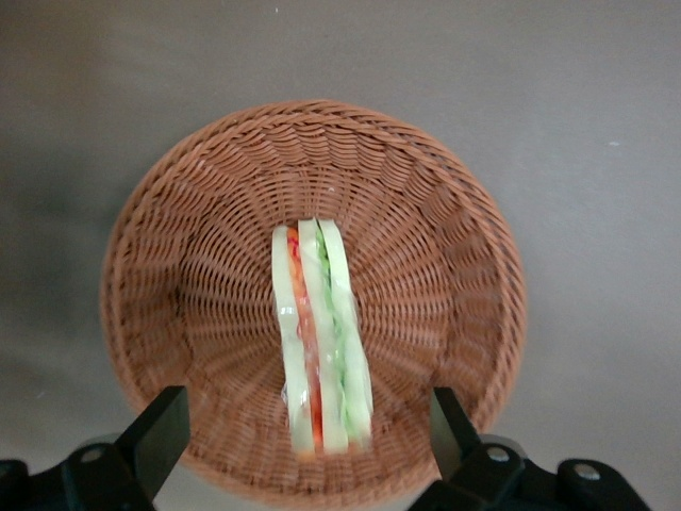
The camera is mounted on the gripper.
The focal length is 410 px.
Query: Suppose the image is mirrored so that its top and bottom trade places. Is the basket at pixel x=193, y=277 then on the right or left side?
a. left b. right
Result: a.
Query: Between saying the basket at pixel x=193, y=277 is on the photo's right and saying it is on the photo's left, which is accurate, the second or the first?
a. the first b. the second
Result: b.
